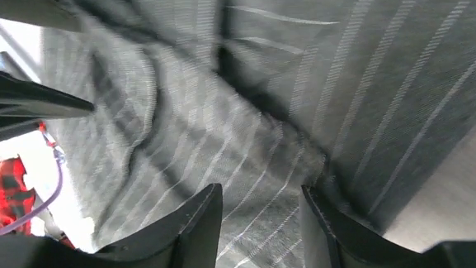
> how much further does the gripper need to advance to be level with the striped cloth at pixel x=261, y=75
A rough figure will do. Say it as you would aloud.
three centimetres
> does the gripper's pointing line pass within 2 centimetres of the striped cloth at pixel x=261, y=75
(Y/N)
N
